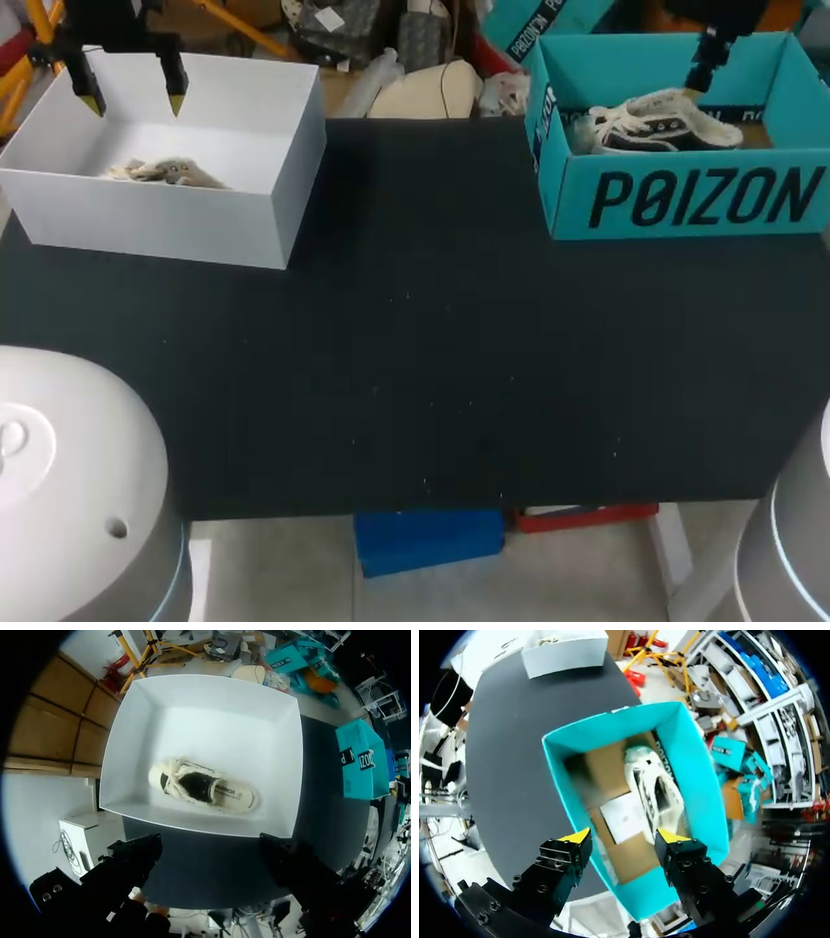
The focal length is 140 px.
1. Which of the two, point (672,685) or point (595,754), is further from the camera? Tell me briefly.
That's point (672,685).
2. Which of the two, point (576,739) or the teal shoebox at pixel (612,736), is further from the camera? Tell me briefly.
That's the teal shoebox at pixel (612,736).
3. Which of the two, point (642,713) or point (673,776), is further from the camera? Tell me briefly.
That's point (673,776).
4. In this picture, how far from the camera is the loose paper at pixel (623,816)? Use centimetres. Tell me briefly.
Approximately 34.4 centimetres.
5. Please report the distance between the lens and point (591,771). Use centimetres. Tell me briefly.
Estimated at 33.4 centimetres.
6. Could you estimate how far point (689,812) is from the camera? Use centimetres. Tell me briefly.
34.8 centimetres or so.
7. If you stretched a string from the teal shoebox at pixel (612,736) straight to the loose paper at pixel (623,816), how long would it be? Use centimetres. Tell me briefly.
It's about 20.1 centimetres.
